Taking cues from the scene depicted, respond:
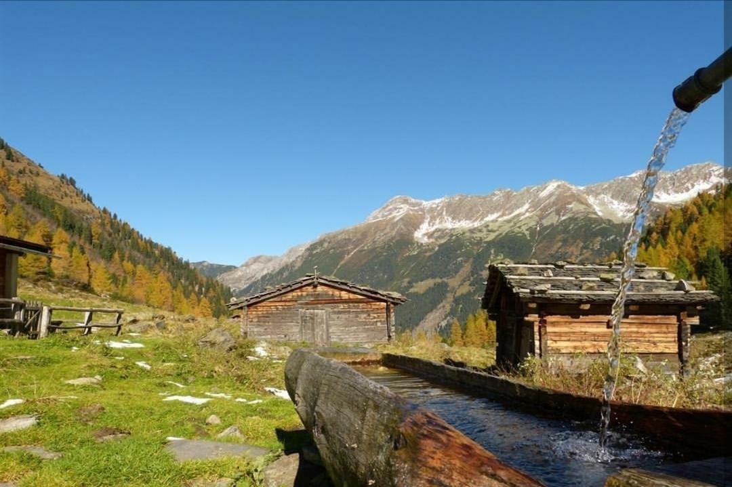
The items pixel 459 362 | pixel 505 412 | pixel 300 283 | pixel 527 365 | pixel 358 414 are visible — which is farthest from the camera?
pixel 300 283

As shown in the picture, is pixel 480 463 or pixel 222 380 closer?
pixel 480 463

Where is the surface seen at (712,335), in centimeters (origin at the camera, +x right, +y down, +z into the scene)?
(3615, 961, 4975)

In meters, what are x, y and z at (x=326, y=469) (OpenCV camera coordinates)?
(-0.40, 2.26, 4.77)

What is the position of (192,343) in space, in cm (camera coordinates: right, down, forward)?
(-618, 354, 1697)

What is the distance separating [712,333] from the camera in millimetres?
52094

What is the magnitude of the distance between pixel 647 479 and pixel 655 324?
17636 millimetres

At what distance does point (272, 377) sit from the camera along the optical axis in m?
12.8

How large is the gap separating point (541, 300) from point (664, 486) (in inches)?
572

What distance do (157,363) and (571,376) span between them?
10.3 m

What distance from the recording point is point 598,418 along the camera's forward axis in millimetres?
6062

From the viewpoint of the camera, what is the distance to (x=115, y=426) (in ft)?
23.4

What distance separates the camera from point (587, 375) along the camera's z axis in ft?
32.3

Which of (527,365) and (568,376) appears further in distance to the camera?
(527,365)

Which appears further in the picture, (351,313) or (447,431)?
(351,313)

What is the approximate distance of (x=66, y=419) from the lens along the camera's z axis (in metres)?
7.13

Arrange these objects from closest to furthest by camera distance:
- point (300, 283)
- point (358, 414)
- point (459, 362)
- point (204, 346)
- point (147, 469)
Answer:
point (358, 414)
point (147, 469)
point (204, 346)
point (459, 362)
point (300, 283)

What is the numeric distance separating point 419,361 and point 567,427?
8.50 m

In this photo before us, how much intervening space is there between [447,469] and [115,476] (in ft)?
14.6

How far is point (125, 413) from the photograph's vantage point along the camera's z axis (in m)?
7.75

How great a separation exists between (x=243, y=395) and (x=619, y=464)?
7392mm

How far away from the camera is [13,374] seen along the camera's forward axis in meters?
9.72

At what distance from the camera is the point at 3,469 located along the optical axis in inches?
203
